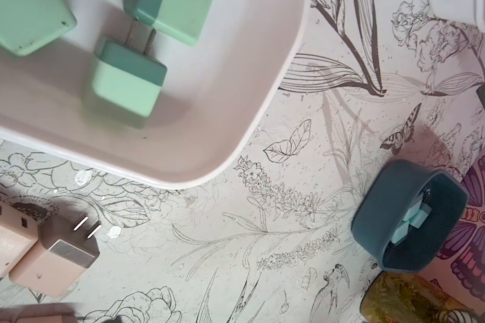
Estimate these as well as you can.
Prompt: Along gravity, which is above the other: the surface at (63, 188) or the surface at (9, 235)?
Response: surface at (9, 235)

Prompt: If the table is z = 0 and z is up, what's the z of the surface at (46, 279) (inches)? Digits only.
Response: 1.0

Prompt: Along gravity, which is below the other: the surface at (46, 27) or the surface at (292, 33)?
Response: surface at (46, 27)

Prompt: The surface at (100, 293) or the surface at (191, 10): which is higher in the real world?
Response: surface at (191, 10)

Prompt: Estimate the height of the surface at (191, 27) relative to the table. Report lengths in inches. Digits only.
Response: 1.1

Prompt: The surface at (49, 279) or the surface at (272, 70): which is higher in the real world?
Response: surface at (272, 70)

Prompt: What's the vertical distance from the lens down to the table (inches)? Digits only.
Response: 9.0

